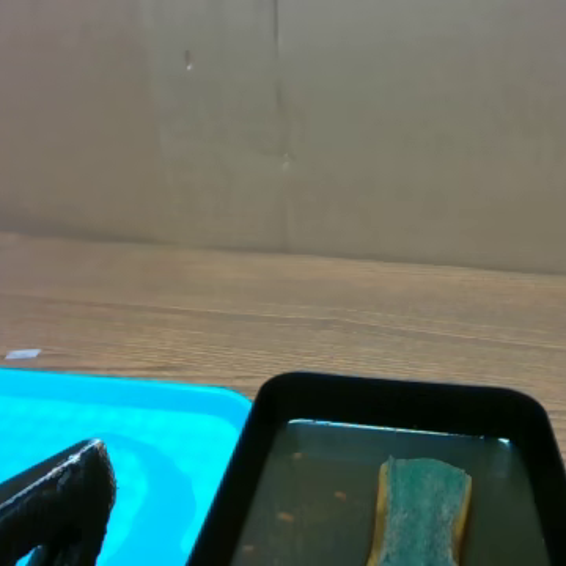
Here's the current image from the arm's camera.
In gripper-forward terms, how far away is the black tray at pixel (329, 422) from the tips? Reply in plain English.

Counting only the direction the gripper points, the black tray at pixel (329, 422) is ahead of the jaw tips by 21.6 centimeters.

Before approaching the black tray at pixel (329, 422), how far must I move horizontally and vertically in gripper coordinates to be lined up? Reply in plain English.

The in-plane displacement from the gripper axis to the black tray at pixel (329, 422) amounts to 1.9 centimeters to the left and 17.1 centimeters down.

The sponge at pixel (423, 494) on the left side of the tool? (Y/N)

N

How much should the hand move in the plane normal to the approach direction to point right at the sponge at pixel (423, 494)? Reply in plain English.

To line the gripper up with the sponge at pixel (423, 494) in its own frame, it should move 3.6 centimeters to the right and 14.4 centimeters down.

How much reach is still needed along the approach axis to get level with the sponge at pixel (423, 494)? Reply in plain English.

The axial distance from the jaws to the sponge at pixel (423, 494) is 12.7 centimeters.

